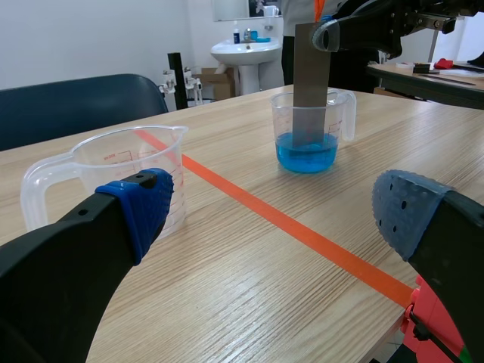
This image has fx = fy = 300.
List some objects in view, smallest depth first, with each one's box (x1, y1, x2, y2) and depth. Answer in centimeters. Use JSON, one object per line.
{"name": "red object", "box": [401, 276, 464, 363], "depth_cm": 17.0}
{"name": "orange tape strip", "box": [136, 131, 413, 308], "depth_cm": 20.7}
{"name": "clear plastic measuring cup", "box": [20, 126, 188, 238], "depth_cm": 27.0}
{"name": "clear plastic measuring cup", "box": [271, 88, 356, 173], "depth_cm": 33.5}
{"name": "blue liquid", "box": [276, 133, 338, 173], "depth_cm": 35.6}
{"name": "dark blue chair", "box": [0, 74, 168, 150], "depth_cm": 62.7}
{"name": "cardboard box", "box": [374, 87, 409, 99], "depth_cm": 111.3}
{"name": "white pedestal sink", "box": [211, 39, 281, 95], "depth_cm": 216.0}
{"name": "metal faucet", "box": [241, 28, 256, 43], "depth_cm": 235.2}
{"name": "cardboard box", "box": [193, 68, 235, 101], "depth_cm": 249.1}

